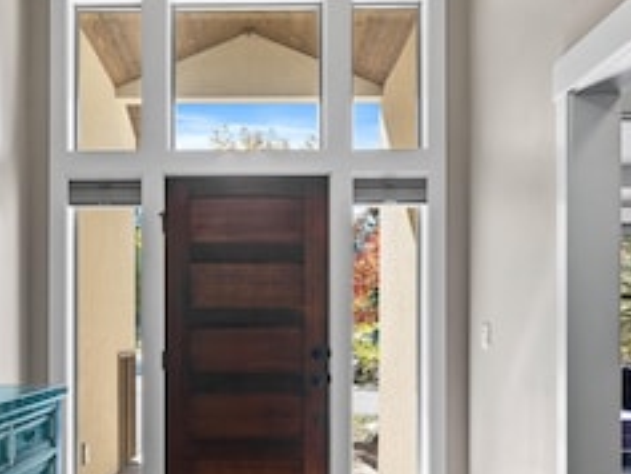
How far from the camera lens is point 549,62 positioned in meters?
3.48

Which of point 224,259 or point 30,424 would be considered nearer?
point 30,424

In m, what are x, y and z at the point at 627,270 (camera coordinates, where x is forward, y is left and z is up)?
(9.17, -3.23, -0.38)

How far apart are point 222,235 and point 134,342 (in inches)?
29.8

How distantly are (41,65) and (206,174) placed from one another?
3.49 ft

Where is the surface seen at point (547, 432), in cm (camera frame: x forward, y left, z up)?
(332, -89, -77)

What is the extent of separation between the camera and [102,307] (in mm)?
4560

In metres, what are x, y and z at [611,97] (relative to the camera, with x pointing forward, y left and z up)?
(3.22, -1.05, 0.49)

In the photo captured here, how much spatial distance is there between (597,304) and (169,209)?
2287 mm

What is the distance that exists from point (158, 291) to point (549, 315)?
6.78 ft

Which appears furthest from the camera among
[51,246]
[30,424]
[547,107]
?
[51,246]

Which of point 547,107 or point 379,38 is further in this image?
point 379,38

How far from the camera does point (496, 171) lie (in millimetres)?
4131

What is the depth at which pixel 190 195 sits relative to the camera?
453 cm

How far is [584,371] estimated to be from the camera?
3.13m

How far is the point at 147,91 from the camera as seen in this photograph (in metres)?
4.59

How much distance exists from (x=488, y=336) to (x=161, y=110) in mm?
2075

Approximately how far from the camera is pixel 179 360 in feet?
14.6

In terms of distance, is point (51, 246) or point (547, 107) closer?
point (547, 107)

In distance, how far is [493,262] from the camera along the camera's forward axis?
413 centimetres

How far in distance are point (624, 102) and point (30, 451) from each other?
2622 millimetres

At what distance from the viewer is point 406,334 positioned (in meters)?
4.64

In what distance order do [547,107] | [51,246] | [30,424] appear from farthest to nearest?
[51,246], [547,107], [30,424]
